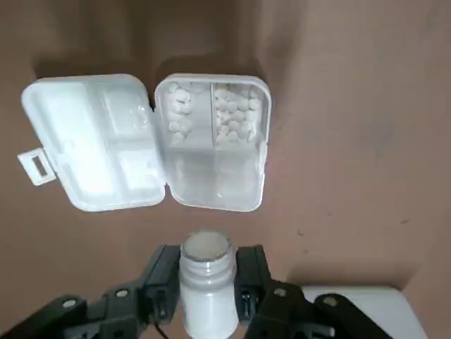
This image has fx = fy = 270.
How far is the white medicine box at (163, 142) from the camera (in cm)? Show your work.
Physical size ≈ 15.2 cm
Opposite edges: (41, 142), (267, 142)
Size in the image = 267 − 41 = 226 px
Depth = focal length × physical size ÷ size in the image = 270 × 15.2 ÷ 226 = 18.2 cm
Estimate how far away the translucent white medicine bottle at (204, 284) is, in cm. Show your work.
Physical size ≈ 2.3 cm
Opposite edges: (180, 285), (233, 283)
Size in the image = √((233 − 180)² + (285 − 283)²) = 53 px
Depth = focal length × physical size ÷ size in the image = 270 × 2.3 ÷ 53 = 11.7 cm
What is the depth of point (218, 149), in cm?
19.6
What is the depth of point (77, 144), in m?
0.19
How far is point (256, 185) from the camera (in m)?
0.21
